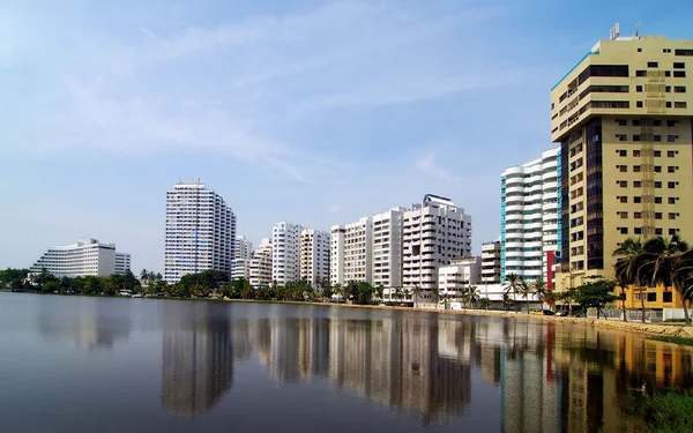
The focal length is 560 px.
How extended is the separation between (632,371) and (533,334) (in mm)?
36011

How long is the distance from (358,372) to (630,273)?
192ft

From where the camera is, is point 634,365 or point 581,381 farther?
point 634,365

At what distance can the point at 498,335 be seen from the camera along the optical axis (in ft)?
229

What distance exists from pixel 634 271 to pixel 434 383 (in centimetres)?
5857

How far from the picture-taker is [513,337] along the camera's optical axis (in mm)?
66062

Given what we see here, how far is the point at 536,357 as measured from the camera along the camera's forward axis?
45.7 metres

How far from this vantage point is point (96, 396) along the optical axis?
27359 millimetres

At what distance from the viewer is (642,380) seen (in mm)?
33188

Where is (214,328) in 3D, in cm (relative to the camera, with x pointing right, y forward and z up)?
(-1632, 6875, -1383)

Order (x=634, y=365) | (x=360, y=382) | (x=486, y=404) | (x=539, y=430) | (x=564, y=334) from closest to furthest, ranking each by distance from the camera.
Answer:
(x=539, y=430)
(x=486, y=404)
(x=360, y=382)
(x=634, y=365)
(x=564, y=334)

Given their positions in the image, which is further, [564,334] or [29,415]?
[564,334]

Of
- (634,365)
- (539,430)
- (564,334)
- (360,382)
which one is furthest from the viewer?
(564,334)

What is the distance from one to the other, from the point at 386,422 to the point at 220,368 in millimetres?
15935

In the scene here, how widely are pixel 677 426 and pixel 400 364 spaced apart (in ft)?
68.1

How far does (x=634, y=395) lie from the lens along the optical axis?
28500 millimetres

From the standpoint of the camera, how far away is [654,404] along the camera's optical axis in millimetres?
25391

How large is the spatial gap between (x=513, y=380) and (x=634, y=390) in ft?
22.5

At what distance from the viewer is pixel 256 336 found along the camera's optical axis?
5894 cm

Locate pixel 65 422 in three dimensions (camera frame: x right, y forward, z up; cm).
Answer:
(-1146, 2270, -838)

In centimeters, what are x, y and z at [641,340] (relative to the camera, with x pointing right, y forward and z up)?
(3326, 6278, -1393)

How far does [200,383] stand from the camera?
102 feet

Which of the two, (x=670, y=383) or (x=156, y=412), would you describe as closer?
(x=156, y=412)
